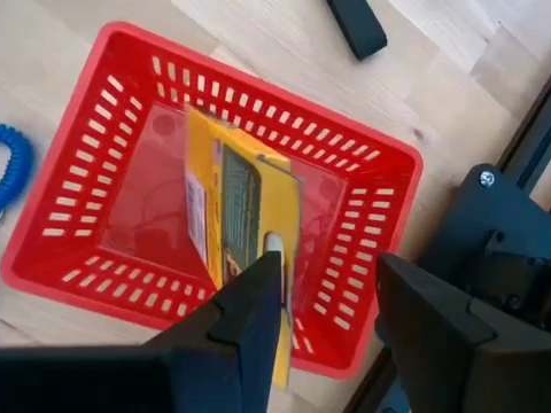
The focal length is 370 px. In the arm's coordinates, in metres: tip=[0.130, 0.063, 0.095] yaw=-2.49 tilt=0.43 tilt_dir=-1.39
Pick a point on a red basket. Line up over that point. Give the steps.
Red basket: at (101, 254)
Where the gripper would land: (277, 239)
Offset right in the image ≈ -0.093 m
Offset up in the image ≈ -0.005 m
Image right, in the arm's axes = (cos(yaw), sin(yaw)) = (cos(-2.49), sin(-2.49)) = (-0.795, -0.606)
Image up, in the arm's axes = (-sin(yaw), cos(yaw)) = (0.606, -0.795)
Move = offset right × image right + offset up × image up = -0.093 × (-0.795, -0.606) + (-0.005) × (0.606, -0.795) = (0.071, 0.060) m
New position = tip + move = (0.130, 0.063) + (0.071, 0.060) = (0.201, 0.123) m
Length of the move = √(0.071² + 0.060²) = 0.093 m
Lined up before the move (within 0.02 m)? 0.093 ≥ 0.02, so no
